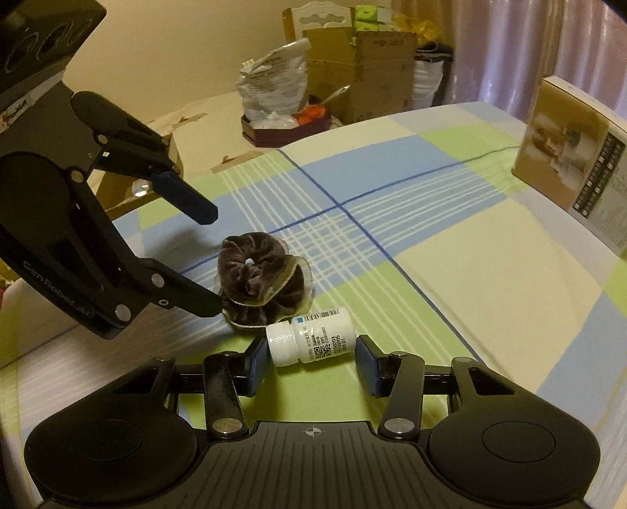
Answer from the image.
the point at (343, 401)-to-point at (431, 121) depth gap: 20.1 centimetres
the scrunchie near (262, 282) depth: 15.3 centimetres
the point at (545, 386) vs the point at (388, 104) closest: the point at (545, 386)
the point at (326, 398) depth value: 14.1 centimetres
the point at (204, 303) ↔ the scrunchie near (262, 282) distance: 3.3 centimetres
the point at (204, 303) depth: 14.6 centimetres
